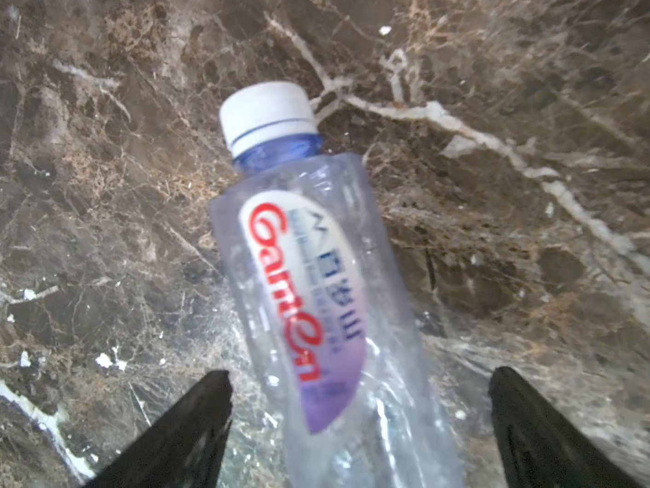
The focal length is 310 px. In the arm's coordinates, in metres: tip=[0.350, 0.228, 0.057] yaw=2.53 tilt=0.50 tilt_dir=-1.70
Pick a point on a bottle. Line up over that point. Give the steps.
Bottle: at (316, 293)
Where the gripper would land: (356, 385)
Offset right in the image ≈ -0.009 m
Offset up in the image ≈ 0.028 m
Image right, in the arm's axes = (cos(yaw), sin(yaw)) = (cos(2.53), sin(2.53)) = (-0.819, 0.574)
Image up, in the arm's axes = (-sin(yaw), cos(yaw)) = (-0.574, -0.819)
Move = offset right × image right + offset up × image up = -0.009 × (-0.819, 0.574) + 0.028 × (-0.574, -0.819) = (-0.009, -0.028) m
Target = tip + move = (0.350, 0.228) + (-0.009, -0.028) = (0.341, 0.200) m
Length of the move = √((-0.009)² + (-0.028)²) = 0.029 m
Lined up already (within 0.02 m)? 0.029 ≥ 0.02, so no
